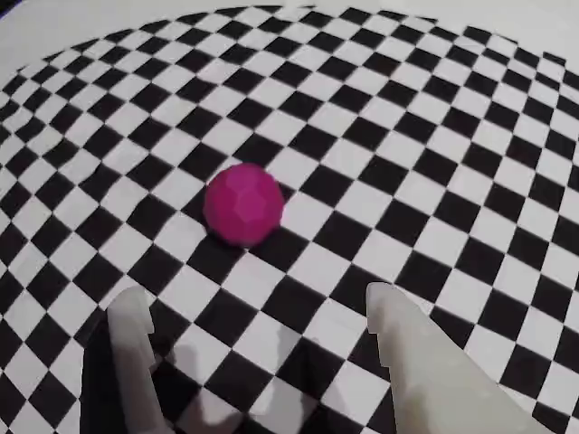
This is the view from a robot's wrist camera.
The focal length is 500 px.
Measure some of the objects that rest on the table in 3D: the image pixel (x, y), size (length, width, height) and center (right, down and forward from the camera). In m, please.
1. magenta ball: [243, 202], [0.031, 0.028, 0.032], [-0.019, 0.000, 0.208] m

